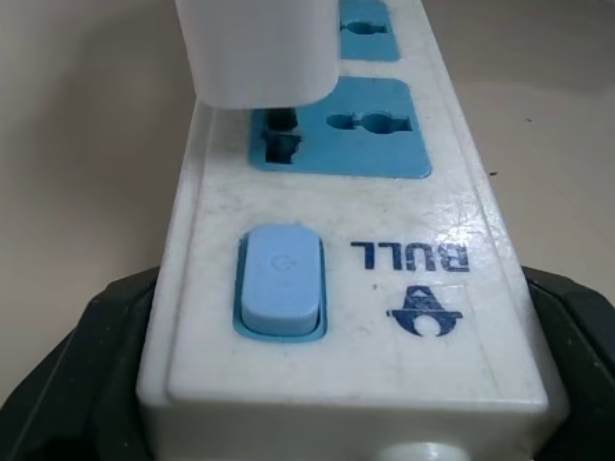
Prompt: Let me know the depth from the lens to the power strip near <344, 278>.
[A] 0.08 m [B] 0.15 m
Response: A

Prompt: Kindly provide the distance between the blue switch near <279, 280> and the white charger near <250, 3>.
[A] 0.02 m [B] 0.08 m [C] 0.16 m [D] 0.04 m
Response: D

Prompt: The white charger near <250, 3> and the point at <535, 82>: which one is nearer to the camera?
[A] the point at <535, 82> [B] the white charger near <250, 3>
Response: B

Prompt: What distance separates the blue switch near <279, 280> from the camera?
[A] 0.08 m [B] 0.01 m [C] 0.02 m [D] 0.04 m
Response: A

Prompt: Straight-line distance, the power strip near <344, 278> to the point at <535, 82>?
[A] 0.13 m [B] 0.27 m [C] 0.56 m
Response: A

